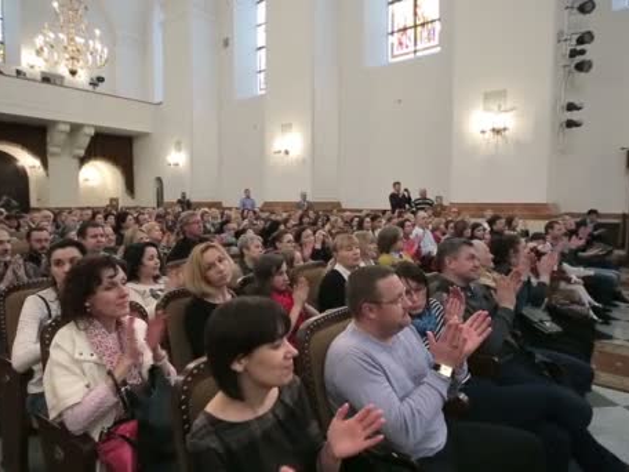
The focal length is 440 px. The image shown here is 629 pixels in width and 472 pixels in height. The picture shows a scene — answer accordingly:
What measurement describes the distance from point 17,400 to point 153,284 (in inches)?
40.3

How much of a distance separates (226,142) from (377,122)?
5.71 m

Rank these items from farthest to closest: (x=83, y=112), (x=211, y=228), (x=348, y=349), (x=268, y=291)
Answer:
(x=83, y=112), (x=211, y=228), (x=268, y=291), (x=348, y=349)

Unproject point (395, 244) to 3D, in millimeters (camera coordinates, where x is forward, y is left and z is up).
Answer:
(3800, -687, -76)

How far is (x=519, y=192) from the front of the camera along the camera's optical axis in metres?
8.34

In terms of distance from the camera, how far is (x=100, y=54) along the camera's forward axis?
36.7 feet

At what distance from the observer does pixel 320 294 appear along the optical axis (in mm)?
2857

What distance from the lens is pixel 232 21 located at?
45.3 feet

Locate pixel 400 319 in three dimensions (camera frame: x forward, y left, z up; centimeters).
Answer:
(157, -30, -30)

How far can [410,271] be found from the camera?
6.92ft

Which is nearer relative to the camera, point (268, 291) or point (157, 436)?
point (157, 436)

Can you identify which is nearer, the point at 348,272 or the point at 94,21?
the point at 348,272

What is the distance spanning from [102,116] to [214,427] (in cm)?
1527

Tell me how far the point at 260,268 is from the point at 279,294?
8.0 inches

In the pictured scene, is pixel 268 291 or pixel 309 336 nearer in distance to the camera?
pixel 309 336

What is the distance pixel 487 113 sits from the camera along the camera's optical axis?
861 centimetres

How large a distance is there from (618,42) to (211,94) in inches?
435

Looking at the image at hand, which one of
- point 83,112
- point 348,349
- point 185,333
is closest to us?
point 348,349

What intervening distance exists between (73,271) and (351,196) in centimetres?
1042

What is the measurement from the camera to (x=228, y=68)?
1432cm

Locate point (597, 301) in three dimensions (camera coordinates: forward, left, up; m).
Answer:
(5.21, -3.28, -0.76)

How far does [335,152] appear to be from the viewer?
11752 mm

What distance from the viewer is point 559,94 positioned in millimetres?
8449
